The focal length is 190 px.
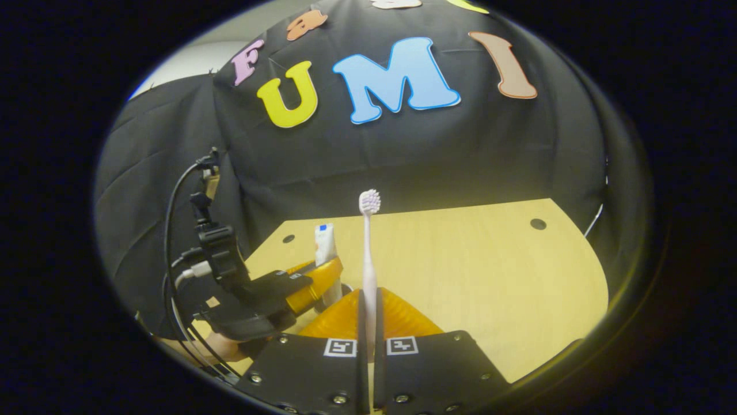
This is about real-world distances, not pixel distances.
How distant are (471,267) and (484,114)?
461 mm

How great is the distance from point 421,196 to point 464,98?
39.7 centimetres

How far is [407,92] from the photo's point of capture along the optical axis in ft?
1.380

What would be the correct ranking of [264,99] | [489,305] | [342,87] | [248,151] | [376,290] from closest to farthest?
[376,290] < [489,305] < [342,87] < [264,99] < [248,151]

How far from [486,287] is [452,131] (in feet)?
1.536

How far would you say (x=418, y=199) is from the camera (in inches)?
24.79

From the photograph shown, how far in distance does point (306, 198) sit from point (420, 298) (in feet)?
2.231

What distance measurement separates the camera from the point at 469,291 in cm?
31.5

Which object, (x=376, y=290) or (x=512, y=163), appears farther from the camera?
(x=512, y=163)

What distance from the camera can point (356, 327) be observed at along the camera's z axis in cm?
8.4

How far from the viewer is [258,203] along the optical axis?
0.952 meters

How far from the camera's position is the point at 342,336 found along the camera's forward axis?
74 mm

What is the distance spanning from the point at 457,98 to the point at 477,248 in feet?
1.522

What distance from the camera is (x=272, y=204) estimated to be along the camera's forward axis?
917mm

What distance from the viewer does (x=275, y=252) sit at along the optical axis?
614 millimetres

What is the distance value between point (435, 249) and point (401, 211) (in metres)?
0.259

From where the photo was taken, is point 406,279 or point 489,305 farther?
point 406,279

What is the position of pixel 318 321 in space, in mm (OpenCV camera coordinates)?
(-30, 74, 89)

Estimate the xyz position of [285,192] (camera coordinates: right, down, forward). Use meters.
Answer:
(-0.413, -0.110, 0.844)

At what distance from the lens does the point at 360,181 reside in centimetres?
67.9

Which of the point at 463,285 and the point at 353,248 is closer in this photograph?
the point at 463,285

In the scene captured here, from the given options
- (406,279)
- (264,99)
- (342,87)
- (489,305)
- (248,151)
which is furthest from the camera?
(248,151)

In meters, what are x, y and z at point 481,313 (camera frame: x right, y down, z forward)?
(0.219, 0.223, 0.259)
